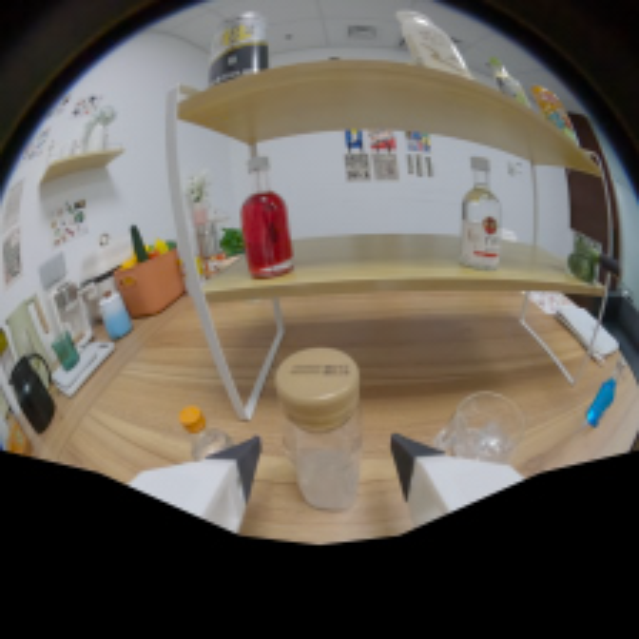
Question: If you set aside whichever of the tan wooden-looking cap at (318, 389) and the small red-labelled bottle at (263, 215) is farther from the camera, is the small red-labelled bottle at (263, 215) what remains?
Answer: no

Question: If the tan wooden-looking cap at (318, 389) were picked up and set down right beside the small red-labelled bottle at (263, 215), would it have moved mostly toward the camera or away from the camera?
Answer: away from the camera

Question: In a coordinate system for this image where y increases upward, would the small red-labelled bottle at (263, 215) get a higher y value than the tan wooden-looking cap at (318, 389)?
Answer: yes

